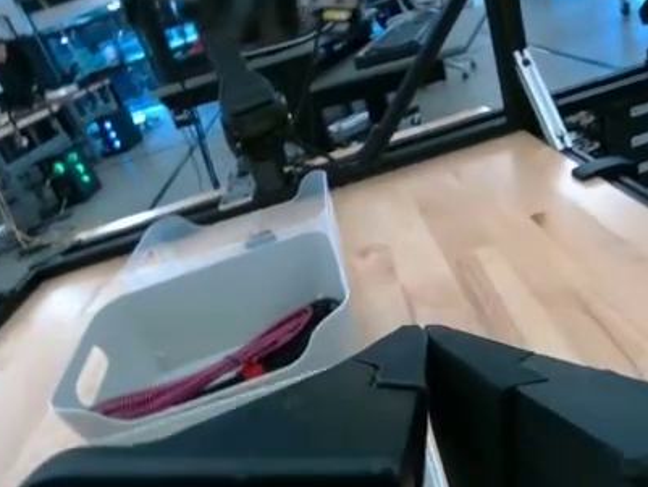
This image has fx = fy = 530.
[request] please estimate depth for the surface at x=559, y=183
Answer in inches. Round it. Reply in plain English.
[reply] The surface at x=559, y=183 has a depth from the camera of 21in.
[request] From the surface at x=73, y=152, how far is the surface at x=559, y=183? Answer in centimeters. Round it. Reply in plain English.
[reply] Measured in 3D, the distance from the surface at x=73, y=152 to the surface at x=559, y=183 is 426cm.
